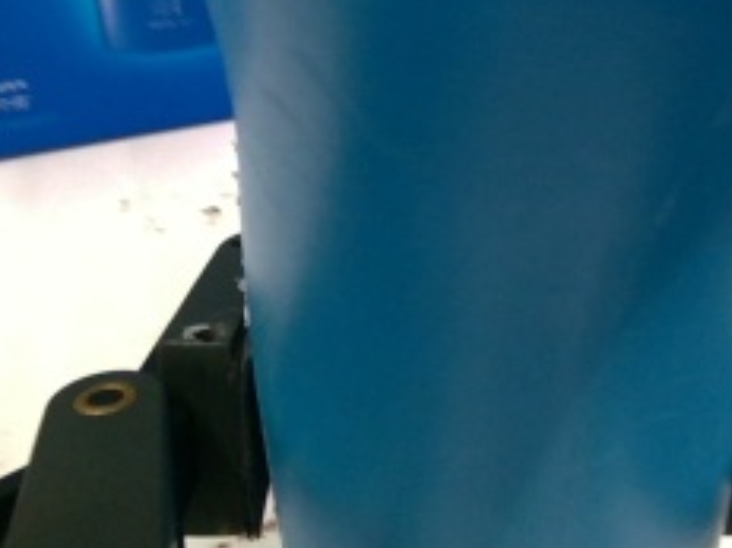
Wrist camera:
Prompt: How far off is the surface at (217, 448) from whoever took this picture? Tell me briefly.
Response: Estimated at 8.0 cm.

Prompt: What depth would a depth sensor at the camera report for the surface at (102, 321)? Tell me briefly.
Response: About 25.7 cm.

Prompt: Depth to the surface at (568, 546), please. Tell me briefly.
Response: Depth: 6.8 cm.

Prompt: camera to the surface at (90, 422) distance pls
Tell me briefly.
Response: Estimated at 6.8 cm.

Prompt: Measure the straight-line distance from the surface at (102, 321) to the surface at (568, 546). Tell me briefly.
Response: I'd say 22.2 cm.

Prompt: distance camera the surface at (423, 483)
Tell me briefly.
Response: About 6.5 cm.

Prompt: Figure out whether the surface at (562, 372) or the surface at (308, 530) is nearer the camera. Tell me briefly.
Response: Should be the surface at (562, 372).

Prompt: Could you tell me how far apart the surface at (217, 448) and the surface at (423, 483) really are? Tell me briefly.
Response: 2.6 cm or so.

